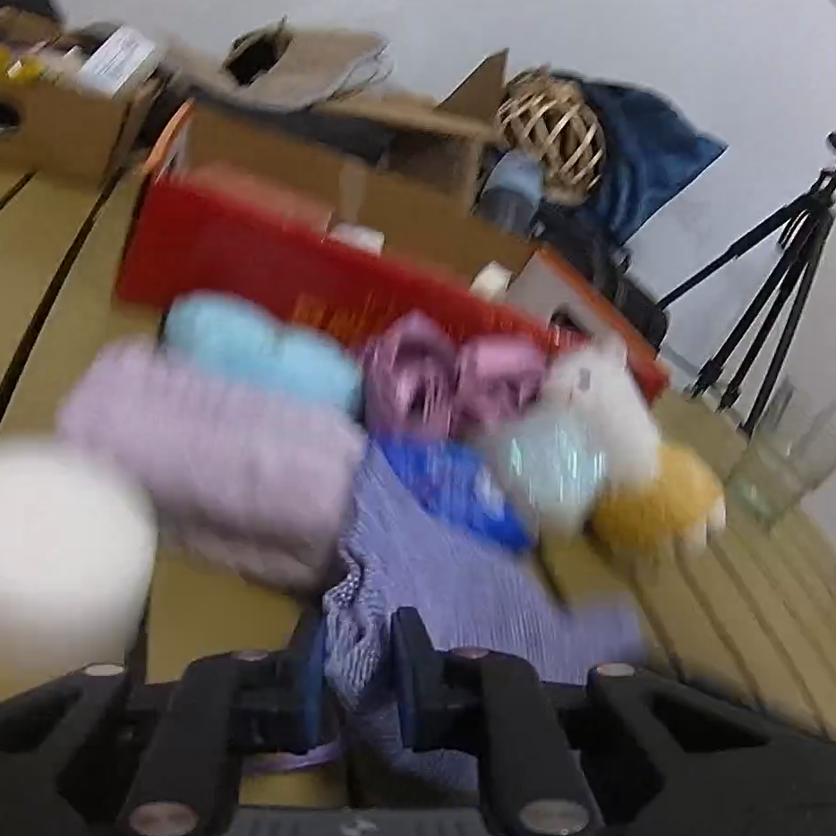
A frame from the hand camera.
Trimming the picture from its right side, which would disappear sooner: the white foam ball or the lilac cloth pouch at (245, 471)?
(1) the lilac cloth pouch
(2) the white foam ball
1
If the lilac cloth pouch is pushed straight away from the white foam ball, which way does the lilac cloth pouch slide in the image, left or right?
(1) right
(2) left
1
